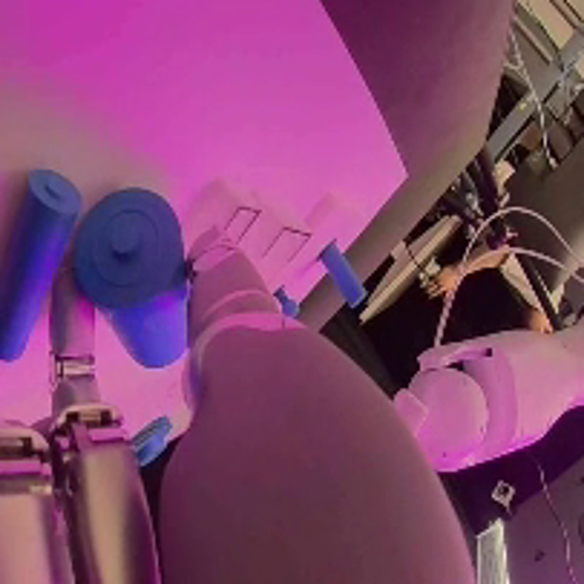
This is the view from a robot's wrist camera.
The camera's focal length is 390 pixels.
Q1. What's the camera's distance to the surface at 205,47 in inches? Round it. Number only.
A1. 4

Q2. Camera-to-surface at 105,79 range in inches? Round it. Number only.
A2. 3

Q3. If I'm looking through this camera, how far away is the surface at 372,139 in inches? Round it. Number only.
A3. 10

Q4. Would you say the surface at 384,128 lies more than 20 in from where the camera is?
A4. no

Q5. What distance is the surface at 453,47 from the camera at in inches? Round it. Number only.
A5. 10

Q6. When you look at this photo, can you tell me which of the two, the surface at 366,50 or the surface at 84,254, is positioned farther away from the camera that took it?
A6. surface at 366,50

